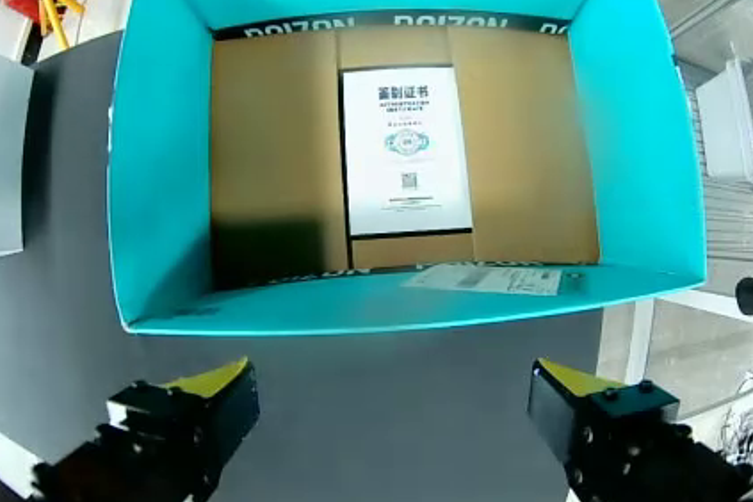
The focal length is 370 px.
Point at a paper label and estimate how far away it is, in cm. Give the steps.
Position in the image: (406, 173)
Endpoints: (345, 154), (463, 146)
Size in pixels = sqrt((463 - 345)^2 + (154 - 146)^2) = 118 px
Physical size: about 11.1 cm
Depth = focal length * physical size / size in pixels = 370 * 11.1 / 118 = 34.8 cm
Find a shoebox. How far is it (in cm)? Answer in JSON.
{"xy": [431, 132], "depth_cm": 34.3}
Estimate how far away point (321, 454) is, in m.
0.351
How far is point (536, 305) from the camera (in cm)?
19.8
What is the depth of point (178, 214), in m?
0.276
